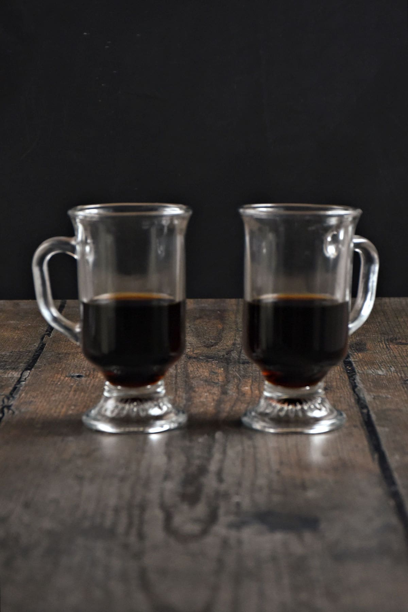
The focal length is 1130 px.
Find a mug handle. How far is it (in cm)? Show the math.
Location: (46, 285)
Edge pixels: (46, 240), (72, 341)
Apparent size = √((72 - 46)² + (341 - 240)²) = 104 px
Actual size ≈ 6.8 cm
Distance from the camera = focal length × actual size / apparent size = 1130 × 6.8 / 104 = 73.9 cm
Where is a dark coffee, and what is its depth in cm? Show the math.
Location: (295, 337)
Edge pixels: (243, 338), (347, 335)
Apparent size = √((347 - 243)² + (338 - 335)²) = 104 px
Actual size ≈ 6.5 cm
Distance from the camera = focal length × actual size / apparent size = 1130 × 6.5 / 104 = 70.6 cm
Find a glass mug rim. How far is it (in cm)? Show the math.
Location: (129, 209)
Edge pixels: (68, 211), (190, 209)
Apparent size = √((190 - 68)² + (211 - 209)²) = 122 px
Actual size ≈ 7.8 cm
Distance from the camera = focal length × actual size / apparent size = 1130 × 7.8 / 122 = 72.2 cm
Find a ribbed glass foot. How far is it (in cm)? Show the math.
Location: (293, 411)
Edge pixels: (247, 411), (343, 415)
Apparent size = √((343 - 247)² + (415 - 411)²) = 96 px
Actual size ≈ 6.2 cm
Distance from the camera = focal length × actual size / apparent size = 1130 × 6.2 / 96 = 73.0 cm
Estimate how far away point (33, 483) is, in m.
0.632
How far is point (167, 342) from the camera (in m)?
0.709
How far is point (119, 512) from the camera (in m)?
0.597
